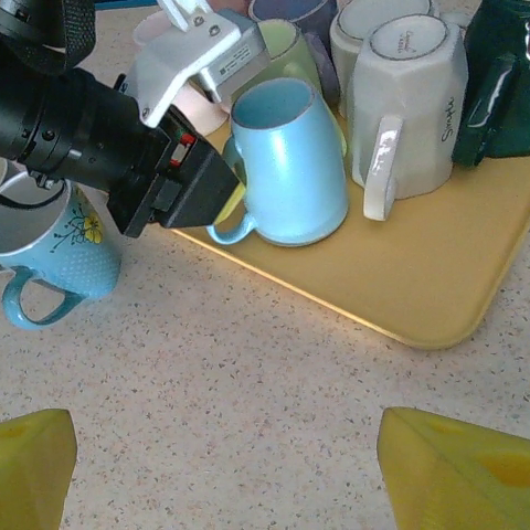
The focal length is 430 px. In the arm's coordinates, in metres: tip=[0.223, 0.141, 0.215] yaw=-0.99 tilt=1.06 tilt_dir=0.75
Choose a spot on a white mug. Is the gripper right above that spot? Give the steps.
White mug: pixel (405, 99)
Where the gripper would land: (322, 504)
Offset right in the picture: about 0.091 m
Offset up in the picture: about 0.220 m
Picture right, in the arm's axes = (cos(yaw), sin(yaw)) = (cos(-0.99), sin(-0.99)) = (0.549, -0.836)
Picture up, in the arm's axes = (-sin(yaw), cos(yaw)) = (0.836, 0.549)
Move = offset right * picture right + offset up * picture up = 0.091 * (0.549, -0.836) + 0.220 * (0.836, 0.549) = (0.234, 0.045) m
Goal = tip + move = (0.223, 0.141) + (0.234, 0.045) = (0.457, 0.186) m
Distance to move = sqrt(0.234^2 + 0.045^2) = 0.238 m
Lined up (within 0.02 m)? 0.238 >= 0.02, so no
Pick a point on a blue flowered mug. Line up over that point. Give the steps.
Blue flowered mug: pixel (52, 248)
Where the gripper would land: (322, 504)
Offset right in the picture: about -0.159 m
Offset up in the picture: about 0.157 m
Picture right, in the arm's axes = (cos(yaw), sin(yaw)) = (cos(-0.99), sin(-0.99)) = (0.549, -0.836)
Picture up, in the arm's axes = (-sin(yaw), cos(yaw)) = (0.836, 0.549)
Move = offset right * picture right + offset up * picture up = -0.159 * (0.549, -0.836) + 0.157 * (0.836, 0.549) = (0.044, 0.219) m
Goal = tip + move = (0.223, 0.141) + (0.044, 0.219) = (0.267, 0.360) m
Distance to move = sqrt(0.044^2 + 0.219^2) = 0.223 m
Lined up before moving (within 0.02 m)? 0.223 >= 0.02, so no
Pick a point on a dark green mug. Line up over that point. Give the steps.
Dark green mug: pixel (516, 77)
Where the gripper would land: (322, 504)
Offset right in the picture: about 0.167 m
Offset up in the picture: about 0.241 m
Picture right, in the arm's axes = (cos(yaw), sin(yaw)) = (cos(-0.99), sin(-0.99)) = (0.549, -0.836)
Picture up, in the arm's axes = (-sin(yaw), cos(yaw)) = (0.836, 0.549)
Move = offset right * picture right + offset up * picture up = 0.167 * (0.549, -0.836) + 0.241 * (0.836, 0.549) = (0.293, -0.007) m
Goal = tip + move = (0.223, 0.141) + (0.293, -0.007) = (0.516, 0.134) m
Distance to move = sqrt(0.293^2 + (-0.007)^2) = 0.293 m
Lined up before moving (within 0.02 m)? 0.293 >= 0.02, so no
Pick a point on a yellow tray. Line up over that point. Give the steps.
Yellow tray: pixel (416, 276)
Where the gripper would land: (322, 504)
Offset right in the picture: about 0.085 m
Offset up in the picture: about 0.142 m
Picture right, in the arm's axes = (cos(yaw), sin(yaw)) = (cos(-0.99), sin(-0.99)) = (0.549, -0.836)
Picture up, in the arm's axes = (-sin(yaw), cos(yaw)) = (0.836, 0.549)
Move = offset right * picture right + offset up * picture up = 0.085 * (0.549, -0.836) + 0.142 * (0.836, 0.549) = (0.165, 0.007) m
Goal = tip + move = (0.223, 0.141) + (0.165, 0.007) = (0.388, 0.148) m
Distance to move = sqrt(0.165^2 + 0.007^2) = 0.165 m
Lined up before moving (within 0.02 m)? 0.165 >= 0.02, so no
